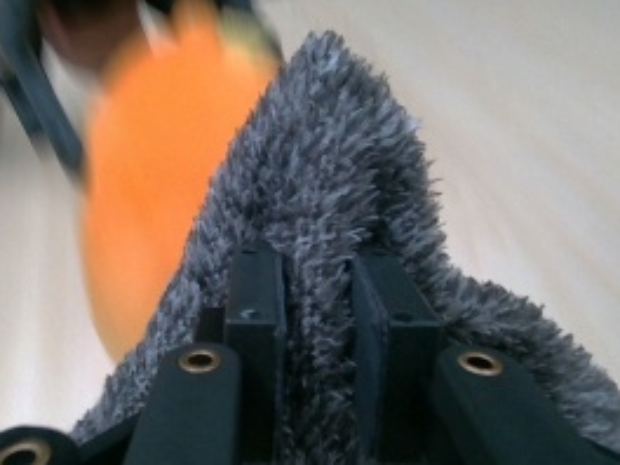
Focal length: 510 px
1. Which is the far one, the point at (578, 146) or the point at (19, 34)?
The point at (578, 146), by depth.
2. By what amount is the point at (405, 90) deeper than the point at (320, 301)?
About 27.3 cm.
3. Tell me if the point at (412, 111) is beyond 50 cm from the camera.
Nope
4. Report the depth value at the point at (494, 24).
It's roughly 43.6 cm from the lens.
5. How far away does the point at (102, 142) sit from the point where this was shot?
The point at (102, 142) sits about 13.2 cm away.
